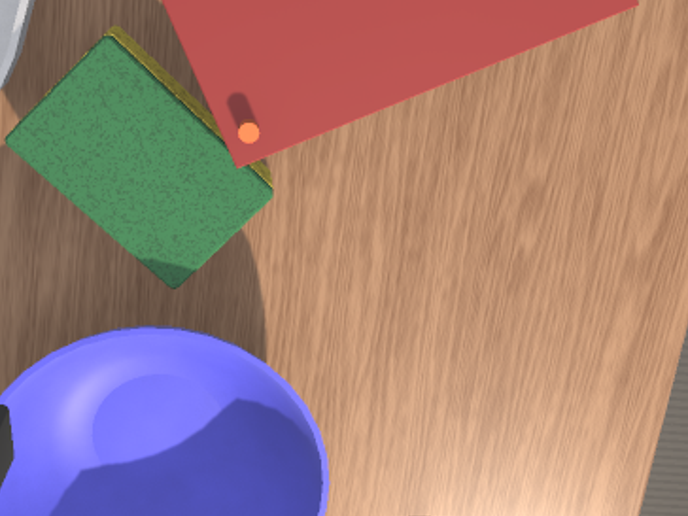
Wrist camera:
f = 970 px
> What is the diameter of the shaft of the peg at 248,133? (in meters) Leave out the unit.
0.008
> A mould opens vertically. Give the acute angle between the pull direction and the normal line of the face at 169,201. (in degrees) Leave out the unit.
0
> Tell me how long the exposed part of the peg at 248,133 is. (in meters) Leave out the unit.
0.006
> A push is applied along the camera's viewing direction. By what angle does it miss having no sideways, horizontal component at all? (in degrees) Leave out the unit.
23
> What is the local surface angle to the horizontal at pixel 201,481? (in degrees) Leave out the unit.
5
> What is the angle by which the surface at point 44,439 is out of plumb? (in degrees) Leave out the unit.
47
